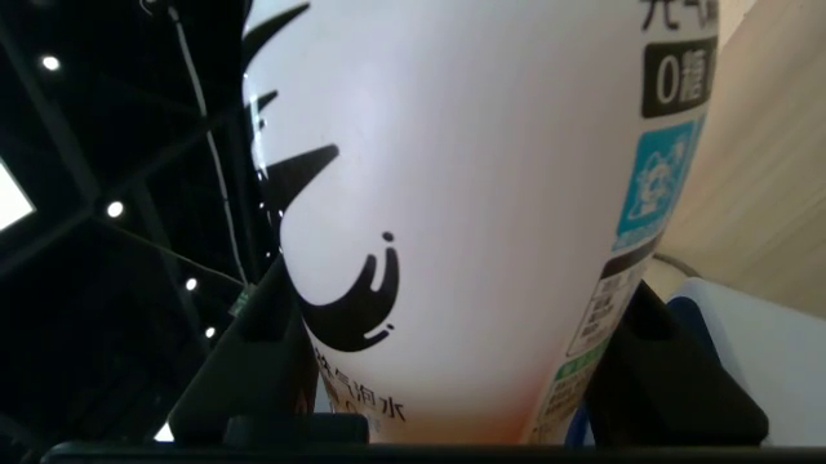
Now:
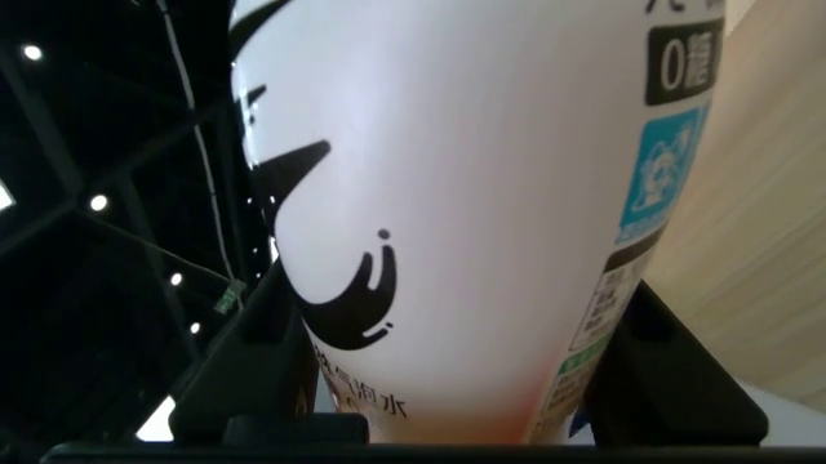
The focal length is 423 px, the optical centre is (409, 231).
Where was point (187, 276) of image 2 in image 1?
[202, 281]
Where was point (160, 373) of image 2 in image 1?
[175, 378]
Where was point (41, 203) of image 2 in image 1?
[60, 210]
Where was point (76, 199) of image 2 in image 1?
[93, 205]
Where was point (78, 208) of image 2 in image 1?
[95, 214]
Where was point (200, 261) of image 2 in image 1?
[215, 265]
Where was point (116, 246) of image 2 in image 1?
[132, 252]
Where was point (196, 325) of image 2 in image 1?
[211, 329]
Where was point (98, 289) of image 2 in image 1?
[115, 294]
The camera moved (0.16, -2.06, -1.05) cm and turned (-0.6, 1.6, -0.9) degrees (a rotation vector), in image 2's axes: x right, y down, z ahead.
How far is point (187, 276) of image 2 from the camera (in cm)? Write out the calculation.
Match in image 1: (202, 281)
Lens distortion: small
Without the rotation = (202, 281) rotated by (0.6, -1.6, 0.9) degrees = (187, 274)
Parallax in y = 274 − 276 = -2 px, too small to triangulate
Estimated depth ≈ 377.6 cm
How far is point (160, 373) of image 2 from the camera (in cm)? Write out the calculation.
Match in image 1: (175, 378)
Lens distortion: small
Without the rotation = (175, 378) rotated by (0.6, -1.6, 0.9) degrees = (158, 372)
Parallax in x = 158 − 160 = -2 px, too small to triangulate
Estimated depth ≈ 388.8 cm
